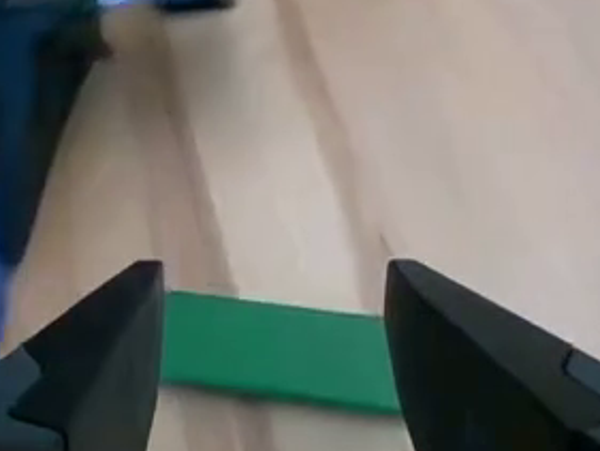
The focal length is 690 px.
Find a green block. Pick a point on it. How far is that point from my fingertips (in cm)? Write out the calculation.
Where the fingertips would meet: at (274, 284), depth: about 10.9 cm
Green block: at (280, 355), depth: about 18.1 cm
Forward = object depth - fingertip depth = 18.1 - 10.9 = 7.2 cm
Right of the fingertips: about 0.9 cm
Down from the fingertips: about 3.1 cm
Total distance = sqrt(forward^2 + right^2 + down^2) = sqrt(7.2^2 + 0.9^2 + 3.1^2) = 7.9 cm
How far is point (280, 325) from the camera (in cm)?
18.5
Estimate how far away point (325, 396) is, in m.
0.17
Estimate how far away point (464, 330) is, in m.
0.08
